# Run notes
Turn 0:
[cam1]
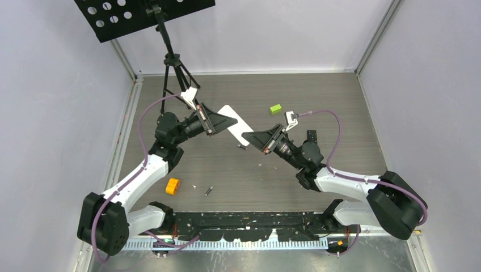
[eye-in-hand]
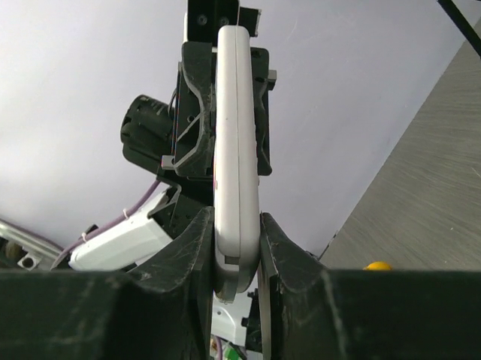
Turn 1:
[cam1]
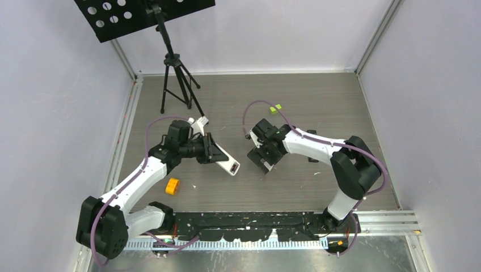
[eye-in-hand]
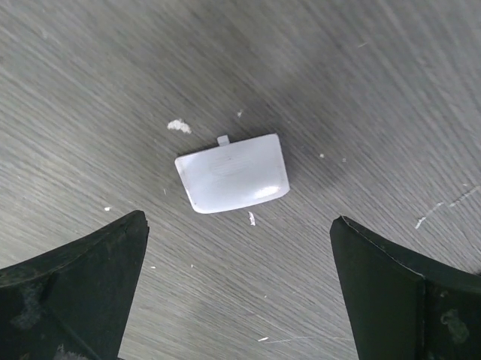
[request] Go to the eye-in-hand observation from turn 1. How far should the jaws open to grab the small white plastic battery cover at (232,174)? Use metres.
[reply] 0.049
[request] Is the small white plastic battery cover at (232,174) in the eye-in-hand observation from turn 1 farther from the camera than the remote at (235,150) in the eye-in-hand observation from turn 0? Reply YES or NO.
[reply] YES
